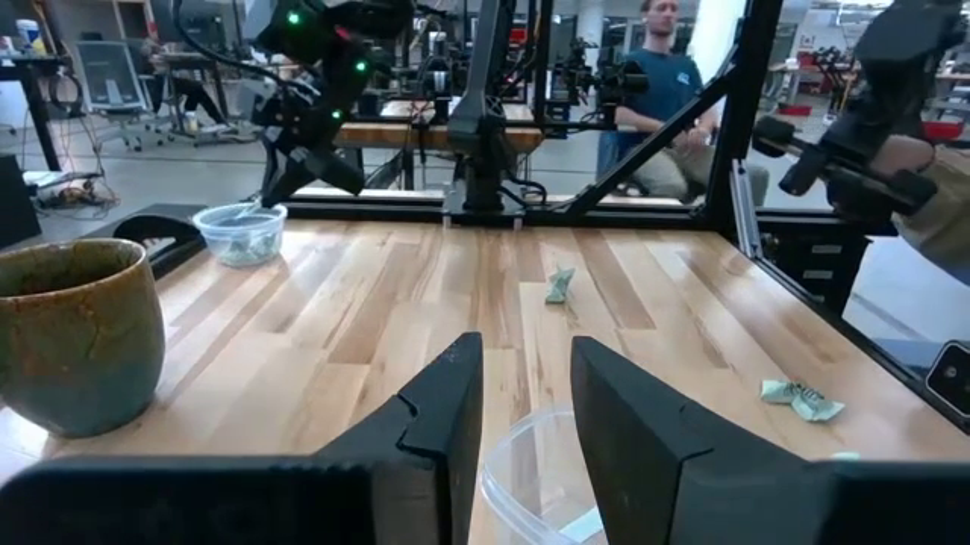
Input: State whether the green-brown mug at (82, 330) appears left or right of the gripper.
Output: left
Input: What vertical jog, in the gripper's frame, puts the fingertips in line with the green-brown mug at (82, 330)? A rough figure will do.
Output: down by 0.07 m
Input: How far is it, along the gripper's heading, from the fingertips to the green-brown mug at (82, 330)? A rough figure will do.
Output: 0.16 m
